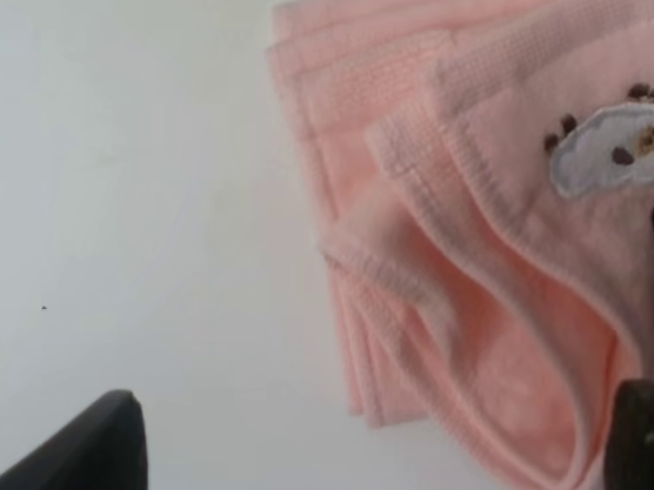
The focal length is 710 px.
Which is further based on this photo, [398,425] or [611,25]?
[398,425]

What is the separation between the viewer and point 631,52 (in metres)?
0.197

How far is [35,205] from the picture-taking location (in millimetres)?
219

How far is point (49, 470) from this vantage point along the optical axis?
94 millimetres

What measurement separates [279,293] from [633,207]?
108mm

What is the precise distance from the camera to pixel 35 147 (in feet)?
0.706

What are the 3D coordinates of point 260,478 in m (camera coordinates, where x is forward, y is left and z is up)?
(0.237, 0.022, -0.077)

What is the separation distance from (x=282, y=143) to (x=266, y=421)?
0.090 meters

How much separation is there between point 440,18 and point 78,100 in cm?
10.8

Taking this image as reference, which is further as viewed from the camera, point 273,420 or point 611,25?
point 273,420

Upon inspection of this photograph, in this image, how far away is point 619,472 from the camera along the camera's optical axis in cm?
11.6

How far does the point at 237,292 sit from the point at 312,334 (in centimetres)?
2.7

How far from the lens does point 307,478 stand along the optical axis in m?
0.237

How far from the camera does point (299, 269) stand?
222mm

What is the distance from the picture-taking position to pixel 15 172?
0.217 metres

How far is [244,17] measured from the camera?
0.676 feet

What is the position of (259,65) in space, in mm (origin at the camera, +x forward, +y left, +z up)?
(209, 20, 53)

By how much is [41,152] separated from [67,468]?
0.143 metres

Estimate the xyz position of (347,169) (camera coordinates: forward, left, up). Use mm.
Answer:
(212, -6, 22)

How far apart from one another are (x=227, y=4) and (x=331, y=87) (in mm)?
38
